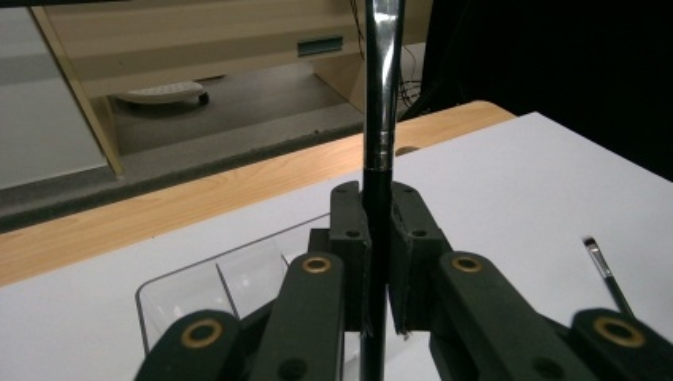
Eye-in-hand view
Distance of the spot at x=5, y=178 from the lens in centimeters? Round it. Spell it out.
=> one hundred twelve centimetres
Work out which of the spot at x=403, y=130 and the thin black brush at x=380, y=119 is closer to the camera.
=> the thin black brush at x=380, y=119
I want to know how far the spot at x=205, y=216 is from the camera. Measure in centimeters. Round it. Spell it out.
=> thirty-nine centimetres
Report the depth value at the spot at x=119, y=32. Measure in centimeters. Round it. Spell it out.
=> one hundred eight centimetres
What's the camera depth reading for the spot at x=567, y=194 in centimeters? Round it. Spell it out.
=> forty-two centimetres
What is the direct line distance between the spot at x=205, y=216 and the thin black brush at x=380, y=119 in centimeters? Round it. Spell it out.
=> thirty-five centimetres
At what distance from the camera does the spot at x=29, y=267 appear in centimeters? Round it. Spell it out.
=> thirty-three centimetres
